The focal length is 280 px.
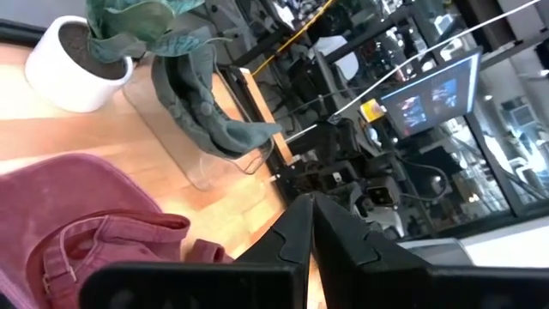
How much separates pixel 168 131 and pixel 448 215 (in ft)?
11.36

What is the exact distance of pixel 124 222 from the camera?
1.042 feet

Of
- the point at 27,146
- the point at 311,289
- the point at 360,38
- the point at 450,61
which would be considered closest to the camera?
the point at 27,146

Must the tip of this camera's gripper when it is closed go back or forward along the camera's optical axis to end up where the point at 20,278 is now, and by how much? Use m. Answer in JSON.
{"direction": "forward", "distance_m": 0.110}

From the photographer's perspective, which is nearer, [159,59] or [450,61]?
[159,59]

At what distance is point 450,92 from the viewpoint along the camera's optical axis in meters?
1.14

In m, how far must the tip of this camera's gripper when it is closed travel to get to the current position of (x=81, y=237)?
0.28

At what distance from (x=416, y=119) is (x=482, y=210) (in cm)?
237.7

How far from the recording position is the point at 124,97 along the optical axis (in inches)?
17.66

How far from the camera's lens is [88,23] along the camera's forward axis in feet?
0.97

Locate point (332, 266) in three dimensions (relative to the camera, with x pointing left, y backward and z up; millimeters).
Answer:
(-14, -71, -28)

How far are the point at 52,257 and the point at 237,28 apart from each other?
125.73 inches

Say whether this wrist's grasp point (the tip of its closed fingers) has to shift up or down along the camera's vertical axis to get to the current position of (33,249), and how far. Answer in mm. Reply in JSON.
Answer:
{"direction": "down", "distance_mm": 62}

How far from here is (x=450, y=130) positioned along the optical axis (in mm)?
3076

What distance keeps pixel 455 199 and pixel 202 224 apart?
11.165 ft

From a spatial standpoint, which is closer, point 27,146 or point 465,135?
point 27,146

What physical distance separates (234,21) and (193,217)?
10.523ft

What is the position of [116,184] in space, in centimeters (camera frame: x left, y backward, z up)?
(19.4, -33.2, -3.2)

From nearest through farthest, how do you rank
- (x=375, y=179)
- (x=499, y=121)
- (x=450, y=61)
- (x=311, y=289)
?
(x=375, y=179), (x=311, y=289), (x=450, y=61), (x=499, y=121)

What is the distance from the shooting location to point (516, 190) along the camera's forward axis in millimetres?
2765

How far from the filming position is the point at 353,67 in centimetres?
269.8

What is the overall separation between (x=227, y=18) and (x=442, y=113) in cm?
259.8

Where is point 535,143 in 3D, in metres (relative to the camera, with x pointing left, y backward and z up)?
(-2.592, -2.752, 0.137)

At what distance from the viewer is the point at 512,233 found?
2.72 metres

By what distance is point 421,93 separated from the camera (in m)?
1.10

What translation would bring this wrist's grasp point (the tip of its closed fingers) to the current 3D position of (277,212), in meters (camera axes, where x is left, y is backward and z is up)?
(0.009, -0.576, -0.116)

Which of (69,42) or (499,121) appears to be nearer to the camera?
(69,42)
